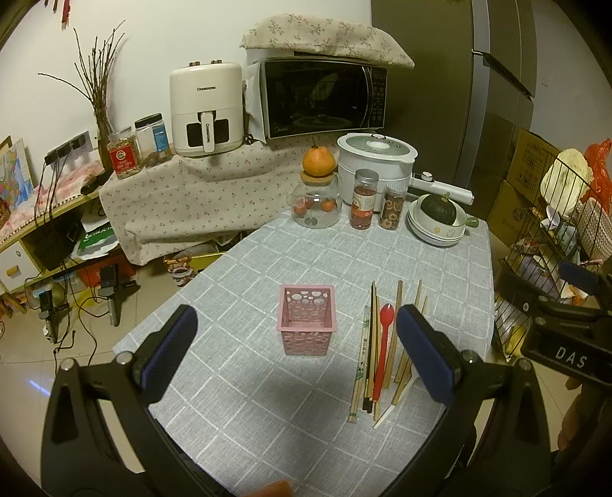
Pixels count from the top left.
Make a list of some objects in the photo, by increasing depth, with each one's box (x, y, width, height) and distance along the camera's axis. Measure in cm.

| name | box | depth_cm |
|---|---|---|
| wooden chopstick | [348, 306, 22, 116] | 28.7 |
| wooden chopstick | [382, 280, 21, 109] | 32.5 |
| red spoon | [373, 304, 22, 97] | 38.8 |
| pink plastic basket | [277, 285, 60, 71] | 39.3 |
| green pumpkin | [420, 193, 37, 32] | 48.9 |
| glass jar | [107, 126, 36, 53] | 51.2 |
| glass jar | [350, 169, 29, 61] | 51.2 |
| white electric pot | [337, 133, 137, 79] | 51.6 |
| orange pumpkin | [302, 144, 34, 33] | 51.6 |
| glass jar | [379, 186, 27, 44] | 54.3 |
| white air fryer | [170, 60, 74, 97] | 55.2 |
| glass jar | [287, 171, 55, 58] | 56.8 |
| glass jar | [135, 113, 37, 54] | 57.0 |
| black microwave oven | [260, 56, 127, 82] | 59.0 |

